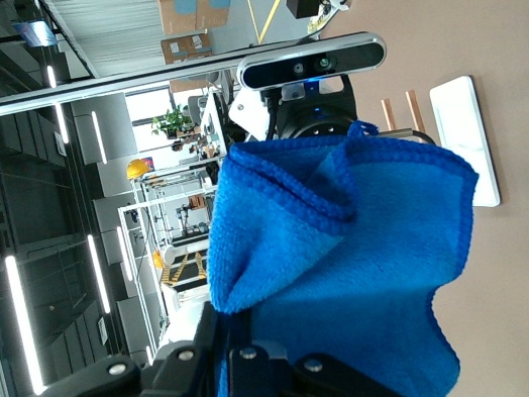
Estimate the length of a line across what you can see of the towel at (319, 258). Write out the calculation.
True span ~ 9.5 cm
Edges: (209, 248), (461, 272)
Span in pixels = sqrt((461 - 209)**2 + (272 - 248)**2) = 253 px
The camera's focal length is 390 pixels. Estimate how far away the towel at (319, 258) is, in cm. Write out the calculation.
Depth = focal length * true span / span in pixels = 390 * 9.5 / 253 = 14.6 cm
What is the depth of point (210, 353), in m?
0.124
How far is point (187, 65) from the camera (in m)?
1.197
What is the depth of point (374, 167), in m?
0.138
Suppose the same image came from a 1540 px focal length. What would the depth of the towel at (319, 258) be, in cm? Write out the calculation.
Depth = focal length * true span / span in pixels = 1540 * 9.5 / 253 = 57.8 cm
